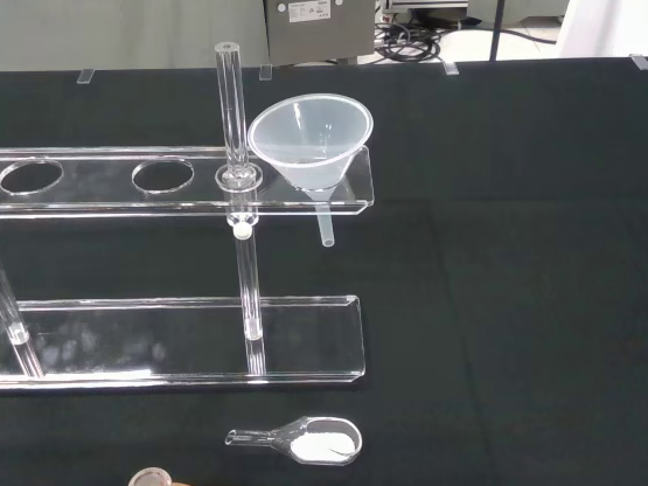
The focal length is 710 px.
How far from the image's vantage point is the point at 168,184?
54.2 cm

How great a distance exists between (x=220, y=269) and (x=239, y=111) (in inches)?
10.13

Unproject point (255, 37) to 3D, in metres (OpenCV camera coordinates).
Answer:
(-0.166, -0.494, 1.710)

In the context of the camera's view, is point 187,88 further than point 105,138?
Yes

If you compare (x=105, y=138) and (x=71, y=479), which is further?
(x=105, y=138)

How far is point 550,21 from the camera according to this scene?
6.575ft

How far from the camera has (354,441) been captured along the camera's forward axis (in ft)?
1.855

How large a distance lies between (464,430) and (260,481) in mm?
167

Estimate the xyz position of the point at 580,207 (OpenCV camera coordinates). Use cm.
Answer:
(28.5, -4.0, 80.3)

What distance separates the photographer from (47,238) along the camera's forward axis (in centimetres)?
74.6

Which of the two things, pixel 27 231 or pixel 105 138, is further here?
pixel 105 138

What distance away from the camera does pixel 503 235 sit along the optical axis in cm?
76.4

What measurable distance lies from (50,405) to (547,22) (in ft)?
5.900

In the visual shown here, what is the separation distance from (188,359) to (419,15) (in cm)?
164.1

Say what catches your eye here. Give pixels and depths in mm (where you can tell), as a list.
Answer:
- transparent funnel stand (166, 179)
- clear funnel (311, 144)
- flat base plate (145, 342): 644 mm

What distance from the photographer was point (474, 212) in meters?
0.794

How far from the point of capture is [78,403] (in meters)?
0.594

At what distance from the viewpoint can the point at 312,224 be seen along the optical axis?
77.1 centimetres
